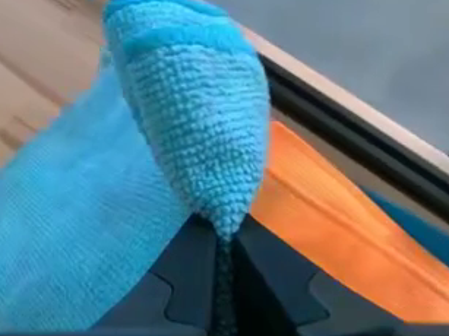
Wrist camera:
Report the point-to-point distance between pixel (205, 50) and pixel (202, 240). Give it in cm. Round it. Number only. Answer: 5
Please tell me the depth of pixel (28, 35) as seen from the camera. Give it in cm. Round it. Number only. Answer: 35
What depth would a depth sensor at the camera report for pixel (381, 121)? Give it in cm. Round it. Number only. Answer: 34
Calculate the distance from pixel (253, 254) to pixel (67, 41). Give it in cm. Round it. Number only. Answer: 32
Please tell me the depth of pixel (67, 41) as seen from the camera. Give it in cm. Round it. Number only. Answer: 36
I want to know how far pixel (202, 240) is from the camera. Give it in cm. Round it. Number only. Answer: 9
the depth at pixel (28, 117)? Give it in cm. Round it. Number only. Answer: 33
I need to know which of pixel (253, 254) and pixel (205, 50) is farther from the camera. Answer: pixel (205, 50)
